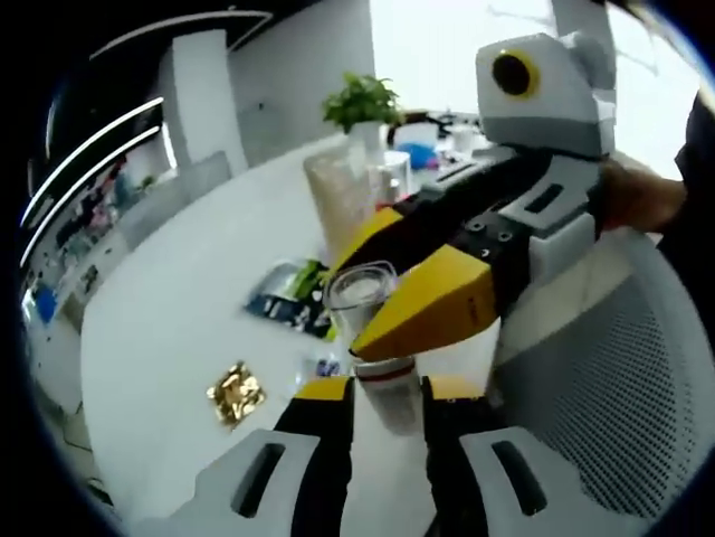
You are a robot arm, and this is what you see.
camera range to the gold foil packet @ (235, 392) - 19.4 centimetres
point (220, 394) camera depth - 19.0 centimetres
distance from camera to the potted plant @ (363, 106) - 75.4 centimetres
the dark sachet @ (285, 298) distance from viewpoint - 29.0 centimetres
